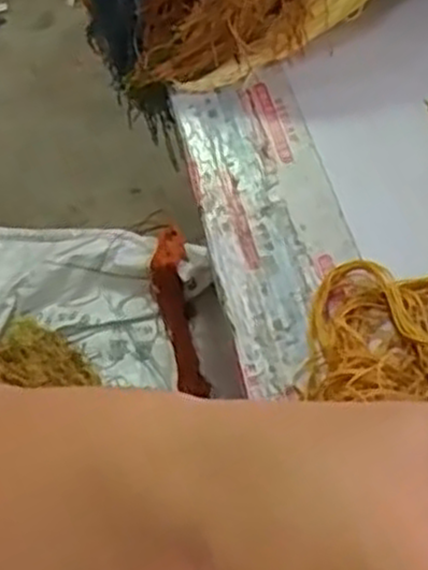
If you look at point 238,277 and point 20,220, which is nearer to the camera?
point 238,277

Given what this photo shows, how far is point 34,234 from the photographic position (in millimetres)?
1272

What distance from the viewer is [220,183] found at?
1.654 feet

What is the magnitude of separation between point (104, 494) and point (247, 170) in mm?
329

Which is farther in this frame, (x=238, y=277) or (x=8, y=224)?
(x=8, y=224)

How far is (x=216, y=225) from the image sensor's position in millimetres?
490

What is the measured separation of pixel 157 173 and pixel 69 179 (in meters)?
0.177

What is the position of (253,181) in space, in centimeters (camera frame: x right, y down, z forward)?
(2.5, -6.5, 50.3)

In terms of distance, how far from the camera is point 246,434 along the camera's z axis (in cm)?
18.8

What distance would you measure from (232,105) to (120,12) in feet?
0.353

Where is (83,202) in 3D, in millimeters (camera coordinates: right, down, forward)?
(-208, -135, 1314)

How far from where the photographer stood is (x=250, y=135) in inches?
20.76

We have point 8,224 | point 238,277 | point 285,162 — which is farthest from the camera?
point 8,224

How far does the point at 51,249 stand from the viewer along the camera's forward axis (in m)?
1.250

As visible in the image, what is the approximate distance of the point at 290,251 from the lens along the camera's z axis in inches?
18.46

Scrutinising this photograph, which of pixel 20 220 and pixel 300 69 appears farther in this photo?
pixel 20 220

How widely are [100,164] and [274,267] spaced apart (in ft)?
2.982

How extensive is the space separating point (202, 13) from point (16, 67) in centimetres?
111.7

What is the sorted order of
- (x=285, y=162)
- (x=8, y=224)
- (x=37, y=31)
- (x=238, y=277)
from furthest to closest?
(x=37, y=31) > (x=8, y=224) > (x=285, y=162) > (x=238, y=277)

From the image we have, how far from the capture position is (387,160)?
0.497 m

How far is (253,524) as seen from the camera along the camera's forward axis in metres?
0.171

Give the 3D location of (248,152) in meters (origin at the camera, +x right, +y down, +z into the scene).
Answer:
(0.023, -0.086, 0.518)

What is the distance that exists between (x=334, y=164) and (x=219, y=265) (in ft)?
0.343
